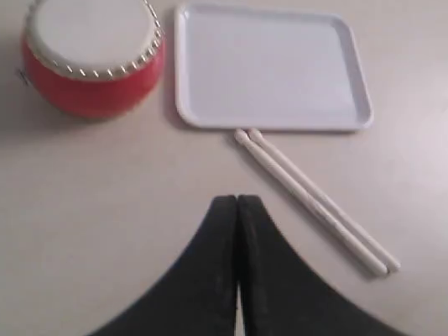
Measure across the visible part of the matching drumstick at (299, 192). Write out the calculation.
True size ≈ 22.5 cm
Edges: (235, 131), (385, 275)
Apparent size = √((385 − 235)² + (275 − 131)²) = 208 px
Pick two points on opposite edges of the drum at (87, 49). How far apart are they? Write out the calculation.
True size ≈ 12.7 cm
Edges: (22, 49), (164, 49)
Apparent size = 164 − 22 = 142 px
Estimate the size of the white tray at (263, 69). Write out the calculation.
True size ≈ 25.3 cm
Edges: (176, 64), (361, 69)
Apparent size = √((361 − 176)² + (69 − 64)²) = 185 px
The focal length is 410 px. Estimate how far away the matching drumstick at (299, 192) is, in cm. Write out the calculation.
Distance from the camera = focal length × true size ÷ apparent size = 410 × 22.5 ÷ 208 = 44.4 cm
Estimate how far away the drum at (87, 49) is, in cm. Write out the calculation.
Distance from the camera = focal length × true size ÷ apparent size = 410 × 12.7 ÷ 142 = 36.7 cm
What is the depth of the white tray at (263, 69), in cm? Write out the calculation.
Distance from the camera = focal length × true size ÷ apparent size = 410 × 25.3 ÷ 185 = 56.1 cm
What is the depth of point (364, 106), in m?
0.543
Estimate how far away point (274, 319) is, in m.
0.062
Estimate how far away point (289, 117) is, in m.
0.506
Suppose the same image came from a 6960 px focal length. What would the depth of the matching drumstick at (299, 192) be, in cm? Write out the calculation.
Distance from the camera = focal length × true size ÷ apparent size = 6960 × 22.5 ÷ 208 = 752.9 cm
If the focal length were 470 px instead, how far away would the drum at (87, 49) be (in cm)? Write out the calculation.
Distance from the camera = focal length × true size ÷ apparent size = 470 × 12.7 ÷ 142 = 42.0 cm
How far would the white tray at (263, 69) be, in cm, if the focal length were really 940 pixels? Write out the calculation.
Distance from the camera = focal length × true size ÷ apparent size = 940 × 25.3 ÷ 185 = 128.6 cm
